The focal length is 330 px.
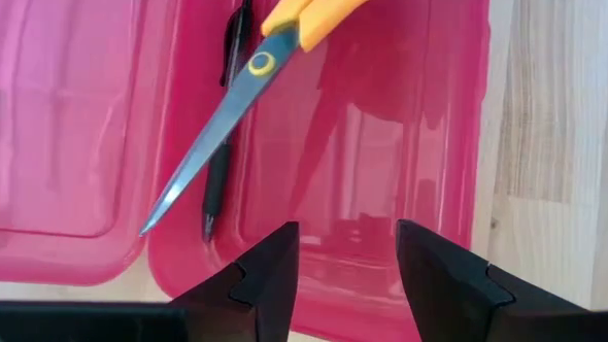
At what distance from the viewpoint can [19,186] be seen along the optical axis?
0.215 metres

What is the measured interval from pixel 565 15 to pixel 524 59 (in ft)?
0.096

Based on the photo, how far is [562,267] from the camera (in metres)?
0.156

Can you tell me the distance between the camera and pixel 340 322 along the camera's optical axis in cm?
17.8

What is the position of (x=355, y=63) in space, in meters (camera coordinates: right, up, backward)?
(0.028, 0.060, -0.186)

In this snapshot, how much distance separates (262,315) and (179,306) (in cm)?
3.0

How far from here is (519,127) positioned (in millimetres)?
166

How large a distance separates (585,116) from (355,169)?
115 mm

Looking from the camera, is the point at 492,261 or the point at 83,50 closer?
the point at 492,261

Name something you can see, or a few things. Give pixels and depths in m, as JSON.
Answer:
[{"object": "black pen", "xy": [216, 179], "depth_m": 0.187}]

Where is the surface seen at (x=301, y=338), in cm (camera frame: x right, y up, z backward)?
(-0.1, -9.0, -17.6)

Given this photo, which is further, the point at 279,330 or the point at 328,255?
the point at 328,255

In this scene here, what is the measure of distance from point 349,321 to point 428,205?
0.247 ft

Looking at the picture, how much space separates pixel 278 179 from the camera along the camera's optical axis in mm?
189

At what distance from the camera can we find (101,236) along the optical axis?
0.204 metres

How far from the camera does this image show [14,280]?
21.6 centimetres

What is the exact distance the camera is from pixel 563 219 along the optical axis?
15.8 centimetres
